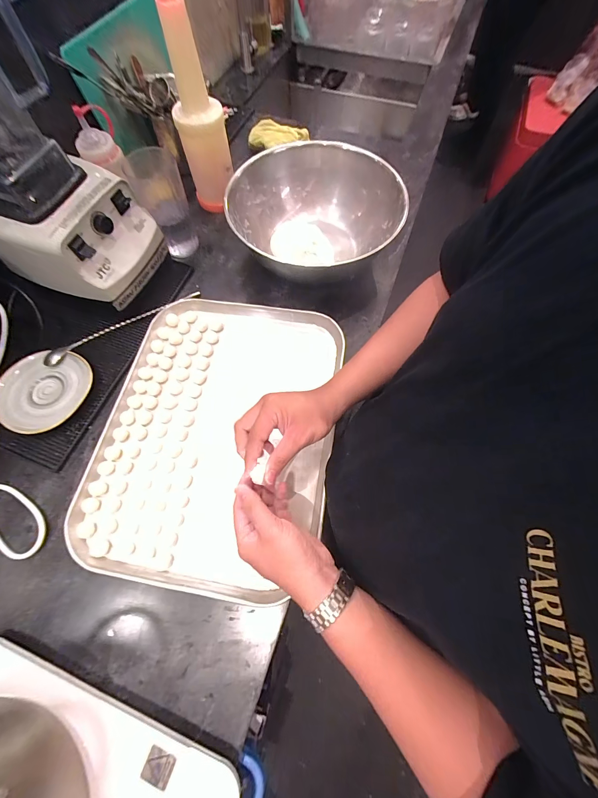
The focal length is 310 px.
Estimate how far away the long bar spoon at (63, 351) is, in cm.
56.7
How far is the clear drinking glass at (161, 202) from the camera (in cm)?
59.7
